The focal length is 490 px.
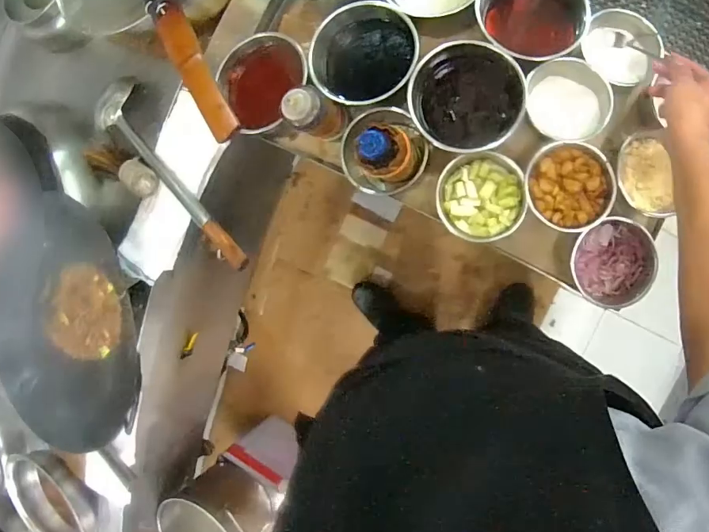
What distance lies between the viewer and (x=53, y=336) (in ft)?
2.598

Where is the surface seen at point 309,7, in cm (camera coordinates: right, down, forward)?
(-9.5, -44.6, 76.4)

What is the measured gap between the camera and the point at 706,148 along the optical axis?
1.332 feet

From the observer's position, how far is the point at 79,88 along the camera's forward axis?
87.1cm

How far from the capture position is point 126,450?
35.24 inches

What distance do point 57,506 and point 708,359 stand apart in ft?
4.694

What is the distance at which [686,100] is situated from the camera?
0.430 metres

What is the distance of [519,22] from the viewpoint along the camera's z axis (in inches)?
23.39

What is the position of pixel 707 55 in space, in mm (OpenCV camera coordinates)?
(1093, -707, 1156)

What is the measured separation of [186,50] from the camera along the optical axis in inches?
21.08

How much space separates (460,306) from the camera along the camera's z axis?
4.687 feet

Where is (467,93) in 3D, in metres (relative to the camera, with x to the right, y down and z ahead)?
(0.147, -0.236, 0.622)

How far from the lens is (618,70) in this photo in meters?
0.582
